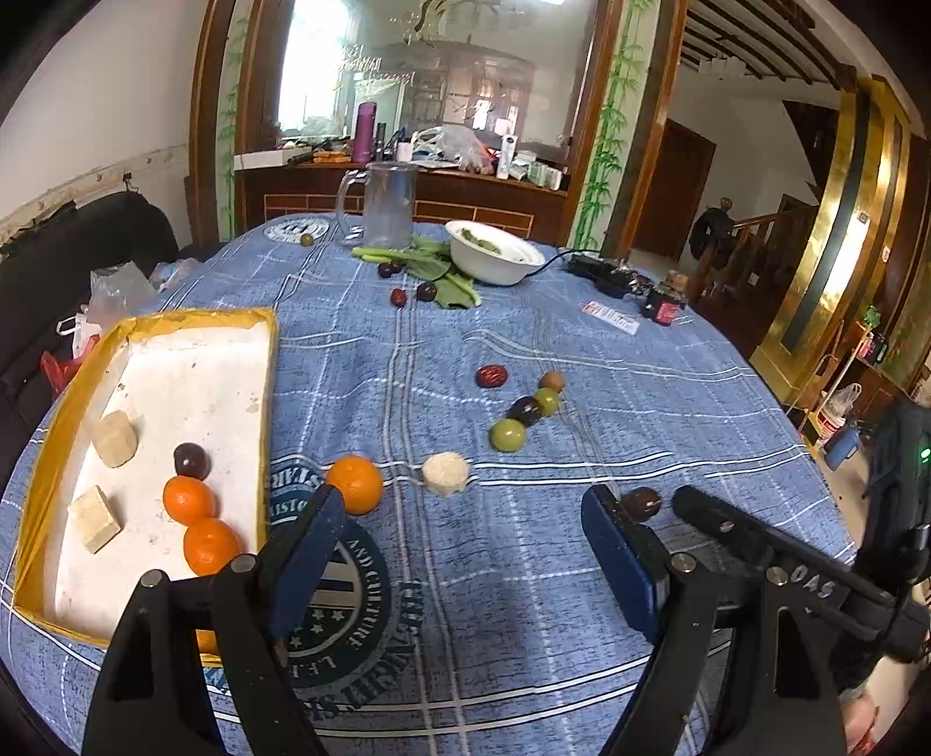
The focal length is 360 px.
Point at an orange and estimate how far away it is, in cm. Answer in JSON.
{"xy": [356, 478], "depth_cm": 19.6}
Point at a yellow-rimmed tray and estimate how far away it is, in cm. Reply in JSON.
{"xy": [189, 374], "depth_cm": 26.0}
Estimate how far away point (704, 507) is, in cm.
14.3
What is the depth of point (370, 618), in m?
0.155
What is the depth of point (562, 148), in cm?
110.0
